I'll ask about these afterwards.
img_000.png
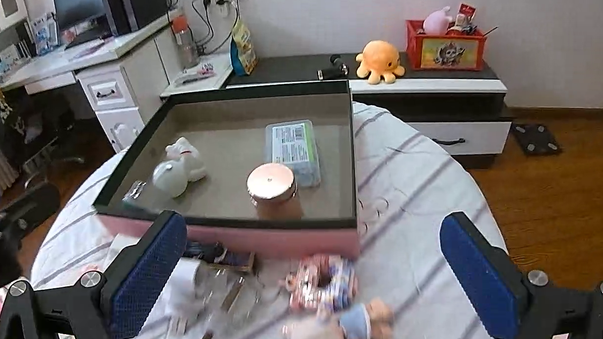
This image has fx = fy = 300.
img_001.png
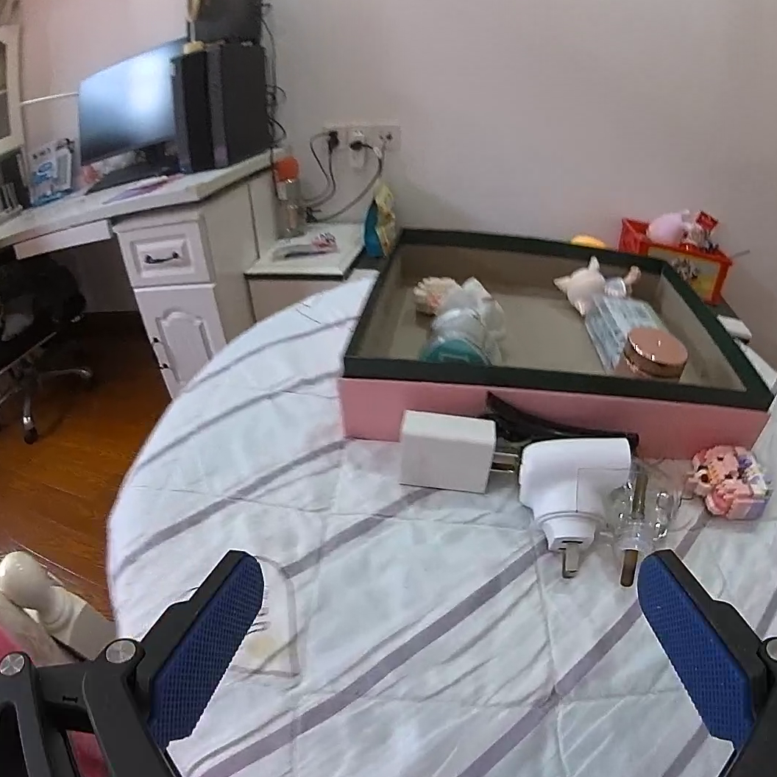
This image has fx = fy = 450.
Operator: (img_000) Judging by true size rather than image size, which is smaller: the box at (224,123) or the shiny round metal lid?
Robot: the shiny round metal lid
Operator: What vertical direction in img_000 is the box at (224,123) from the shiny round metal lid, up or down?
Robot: up
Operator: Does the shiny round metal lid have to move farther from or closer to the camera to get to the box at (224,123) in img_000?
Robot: farther
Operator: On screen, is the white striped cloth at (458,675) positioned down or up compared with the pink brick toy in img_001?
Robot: down
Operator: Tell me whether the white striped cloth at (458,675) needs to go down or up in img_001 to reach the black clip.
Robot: up
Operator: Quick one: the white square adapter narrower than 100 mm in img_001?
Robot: yes
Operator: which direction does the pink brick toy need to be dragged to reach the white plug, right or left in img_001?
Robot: left
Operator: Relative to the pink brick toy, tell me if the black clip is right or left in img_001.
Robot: left
